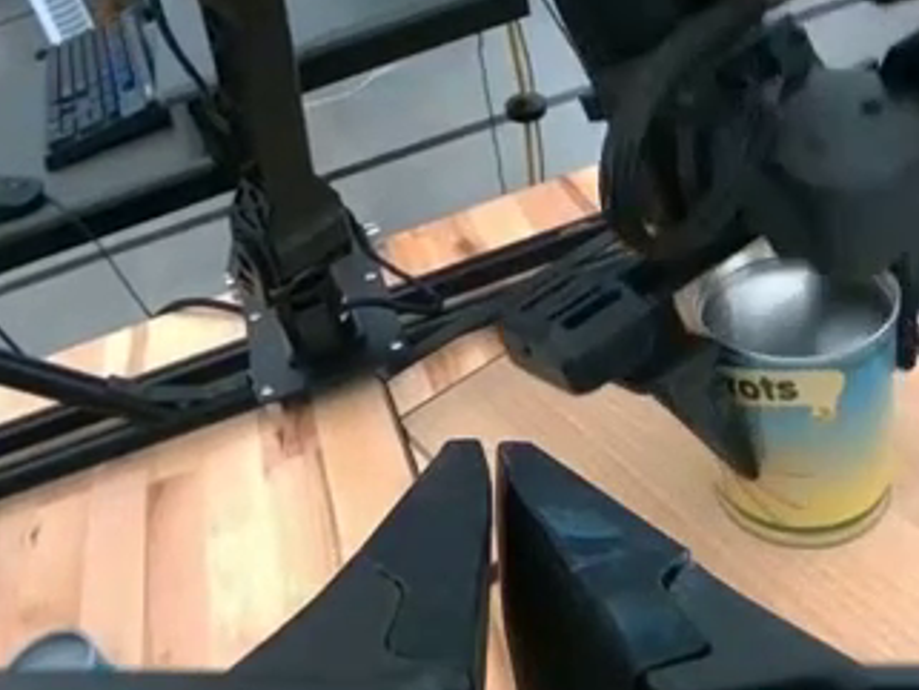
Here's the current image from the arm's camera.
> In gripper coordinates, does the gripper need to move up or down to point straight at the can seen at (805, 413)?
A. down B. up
A. down
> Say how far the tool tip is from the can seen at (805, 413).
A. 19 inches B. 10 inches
B. 10 inches
